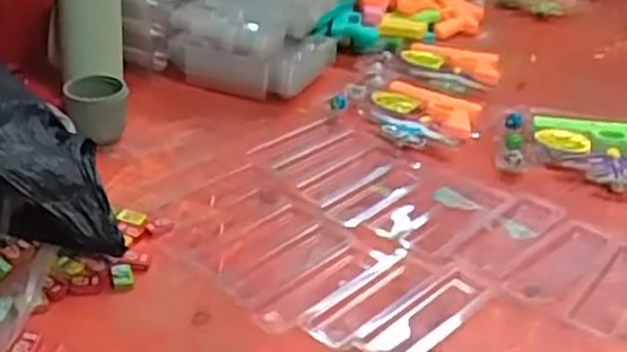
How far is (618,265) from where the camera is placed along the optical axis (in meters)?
0.692

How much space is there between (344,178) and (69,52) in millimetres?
366

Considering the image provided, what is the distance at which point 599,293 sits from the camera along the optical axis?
0.655 meters

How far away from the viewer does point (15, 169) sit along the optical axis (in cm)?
57.5

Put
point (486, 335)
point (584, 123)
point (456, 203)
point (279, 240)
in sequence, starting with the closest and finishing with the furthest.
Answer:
1. point (486, 335)
2. point (279, 240)
3. point (456, 203)
4. point (584, 123)

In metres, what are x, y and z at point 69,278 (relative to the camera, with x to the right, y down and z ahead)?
(-0.202, 0.085, 0.608)

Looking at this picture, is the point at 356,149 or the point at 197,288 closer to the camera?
the point at 197,288

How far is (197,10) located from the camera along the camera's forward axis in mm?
900

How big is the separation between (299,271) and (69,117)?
0.965 ft

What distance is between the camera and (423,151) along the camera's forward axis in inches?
32.33

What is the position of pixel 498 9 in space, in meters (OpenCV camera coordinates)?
(0.255, -0.237, 1.161)

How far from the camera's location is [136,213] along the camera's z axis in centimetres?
68.9

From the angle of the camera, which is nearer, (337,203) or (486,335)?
(486,335)

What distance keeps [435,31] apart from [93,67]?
1.496 ft

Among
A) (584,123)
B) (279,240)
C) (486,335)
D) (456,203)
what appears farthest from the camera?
(584,123)

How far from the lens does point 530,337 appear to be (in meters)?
0.610

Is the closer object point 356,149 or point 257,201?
point 257,201

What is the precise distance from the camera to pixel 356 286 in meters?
0.641

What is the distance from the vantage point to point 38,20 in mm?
822

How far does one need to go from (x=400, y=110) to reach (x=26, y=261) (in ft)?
1.468

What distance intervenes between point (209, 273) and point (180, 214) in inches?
3.39

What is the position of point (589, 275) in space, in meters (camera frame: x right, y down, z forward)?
(0.220, 0.082, 0.676)

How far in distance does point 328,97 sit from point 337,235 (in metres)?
0.242
